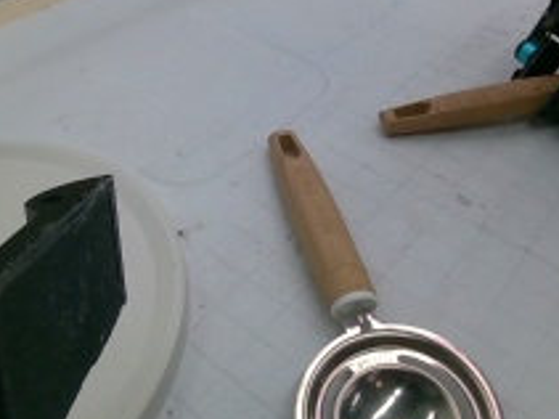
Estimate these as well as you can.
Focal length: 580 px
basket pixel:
Can't see any basket
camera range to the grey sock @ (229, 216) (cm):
Not in frame
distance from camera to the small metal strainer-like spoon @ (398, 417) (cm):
21.2
